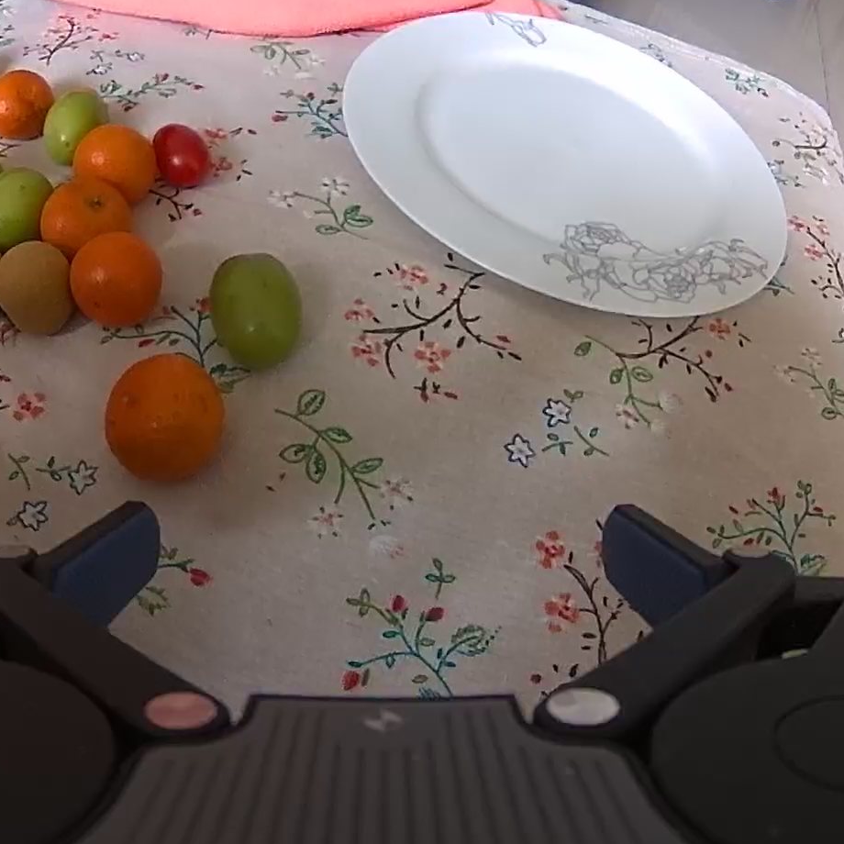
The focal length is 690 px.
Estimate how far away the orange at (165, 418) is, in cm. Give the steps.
True size ≈ 3.3 cm
Opposite edges: (165, 354), (165, 480)
Apparent size = 480 − 354 = 126 px
Distance = focal length × true size / apparent size = 690 × 3.3 / 126 = 18.1 cm
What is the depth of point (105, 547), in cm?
10.3
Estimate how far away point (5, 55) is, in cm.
29.6
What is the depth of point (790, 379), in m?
0.233
